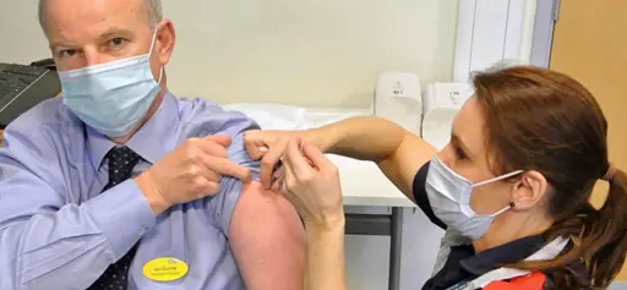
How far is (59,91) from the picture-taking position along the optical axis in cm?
224

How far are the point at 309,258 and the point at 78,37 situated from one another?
0.60 m

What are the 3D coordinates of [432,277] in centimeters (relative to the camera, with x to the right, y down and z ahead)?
(24, 27, 150)

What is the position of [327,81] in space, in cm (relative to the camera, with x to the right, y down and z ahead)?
(5, -23, 269)

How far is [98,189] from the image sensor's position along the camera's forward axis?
1484mm

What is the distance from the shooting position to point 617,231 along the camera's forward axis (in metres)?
1.31

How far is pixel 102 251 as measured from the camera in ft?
4.26

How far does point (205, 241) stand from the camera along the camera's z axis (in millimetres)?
1421

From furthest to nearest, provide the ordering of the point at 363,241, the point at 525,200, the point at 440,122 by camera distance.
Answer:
the point at 363,241, the point at 440,122, the point at 525,200

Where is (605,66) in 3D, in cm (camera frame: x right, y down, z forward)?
(101, -27, 256)

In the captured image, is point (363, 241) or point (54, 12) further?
point (363, 241)

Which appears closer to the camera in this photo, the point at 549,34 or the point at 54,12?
the point at 54,12

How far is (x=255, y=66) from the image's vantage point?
2.68 m

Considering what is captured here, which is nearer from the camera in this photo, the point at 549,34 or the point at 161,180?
the point at 161,180

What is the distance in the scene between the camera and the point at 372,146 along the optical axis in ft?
5.58

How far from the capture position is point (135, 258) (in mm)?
1407

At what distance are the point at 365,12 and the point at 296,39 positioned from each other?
26 cm

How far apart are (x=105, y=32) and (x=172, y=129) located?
0.24m

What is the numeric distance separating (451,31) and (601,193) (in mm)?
1066

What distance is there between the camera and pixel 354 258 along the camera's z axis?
9.61 feet

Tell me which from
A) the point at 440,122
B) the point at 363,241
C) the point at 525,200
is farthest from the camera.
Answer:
the point at 363,241

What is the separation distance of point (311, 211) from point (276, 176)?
12 cm

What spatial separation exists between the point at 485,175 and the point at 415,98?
3.28ft
